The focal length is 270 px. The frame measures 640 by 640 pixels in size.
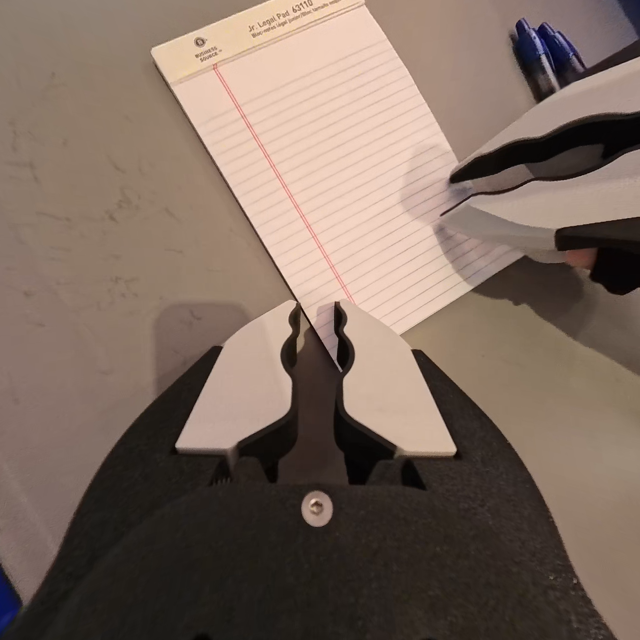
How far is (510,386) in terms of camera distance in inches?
6.25

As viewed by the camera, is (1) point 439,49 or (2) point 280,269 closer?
(2) point 280,269

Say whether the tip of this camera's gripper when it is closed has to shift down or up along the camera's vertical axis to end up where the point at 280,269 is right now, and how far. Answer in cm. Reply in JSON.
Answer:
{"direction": "up", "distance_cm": 2.0}

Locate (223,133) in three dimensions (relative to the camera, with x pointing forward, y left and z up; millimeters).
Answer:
(150, 54, 105)

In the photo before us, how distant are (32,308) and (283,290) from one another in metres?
0.125

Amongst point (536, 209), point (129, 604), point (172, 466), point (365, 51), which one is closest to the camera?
point (129, 604)

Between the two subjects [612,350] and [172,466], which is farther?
[612,350]

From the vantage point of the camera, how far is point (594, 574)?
0.508 ft

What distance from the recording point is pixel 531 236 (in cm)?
11.4

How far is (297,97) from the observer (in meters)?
0.157

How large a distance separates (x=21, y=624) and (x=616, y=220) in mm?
176

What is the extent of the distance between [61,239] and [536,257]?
0.248 metres

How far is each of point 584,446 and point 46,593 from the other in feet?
0.773

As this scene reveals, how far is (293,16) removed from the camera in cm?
16.0

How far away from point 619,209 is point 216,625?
155mm

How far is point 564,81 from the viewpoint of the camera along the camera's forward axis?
0.582 ft

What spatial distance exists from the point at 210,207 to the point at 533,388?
0.214 meters

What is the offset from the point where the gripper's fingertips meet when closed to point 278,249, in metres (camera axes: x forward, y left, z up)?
(0.005, 0.022, 0.031)

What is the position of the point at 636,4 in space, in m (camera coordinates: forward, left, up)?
(0.190, -0.224, 0.224)

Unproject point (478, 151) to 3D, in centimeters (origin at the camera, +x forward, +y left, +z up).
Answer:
(13.9, -8.2, 8.7)

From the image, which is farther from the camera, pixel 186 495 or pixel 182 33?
pixel 182 33

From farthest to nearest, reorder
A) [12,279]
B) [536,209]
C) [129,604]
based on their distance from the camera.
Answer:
[12,279]
[536,209]
[129,604]

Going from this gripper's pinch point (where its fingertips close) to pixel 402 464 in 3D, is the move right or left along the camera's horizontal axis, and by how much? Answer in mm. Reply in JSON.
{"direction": "right", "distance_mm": 20}

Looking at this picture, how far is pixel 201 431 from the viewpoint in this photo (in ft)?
0.218

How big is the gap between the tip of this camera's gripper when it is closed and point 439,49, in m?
0.183

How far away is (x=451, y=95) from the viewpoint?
0.169 metres

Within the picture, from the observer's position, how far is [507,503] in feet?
0.178
